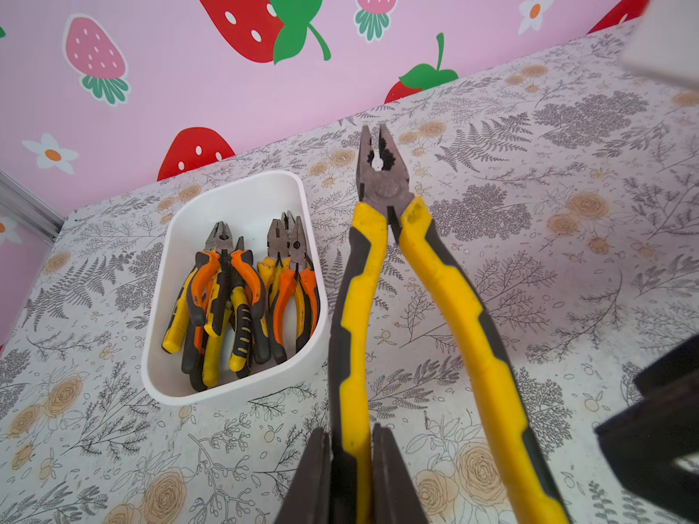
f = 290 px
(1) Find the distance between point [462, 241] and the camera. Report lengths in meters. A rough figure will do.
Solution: Its depth is about 0.32 m.
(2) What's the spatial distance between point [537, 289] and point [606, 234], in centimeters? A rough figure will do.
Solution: Around 10 cm, point to point.
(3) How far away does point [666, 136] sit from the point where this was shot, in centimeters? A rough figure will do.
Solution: Roughly 34 cm from the viewpoint.
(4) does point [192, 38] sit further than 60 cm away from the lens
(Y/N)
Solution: N
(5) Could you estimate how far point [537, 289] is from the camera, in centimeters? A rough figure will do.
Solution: It's about 27 cm away.
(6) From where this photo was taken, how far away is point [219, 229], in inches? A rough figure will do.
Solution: Its depth is about 14 in.
